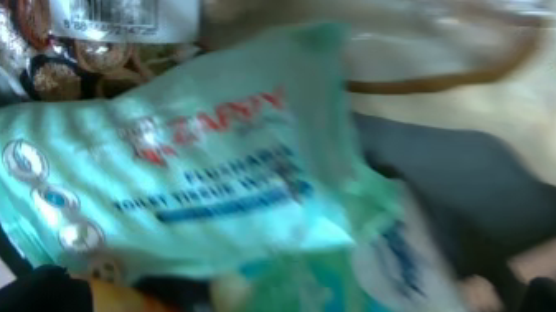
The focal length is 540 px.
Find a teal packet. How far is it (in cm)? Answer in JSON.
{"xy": [197, 175], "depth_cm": 14.8}
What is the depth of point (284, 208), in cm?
15.2
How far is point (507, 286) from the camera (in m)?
0.17
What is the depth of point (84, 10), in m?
0.14
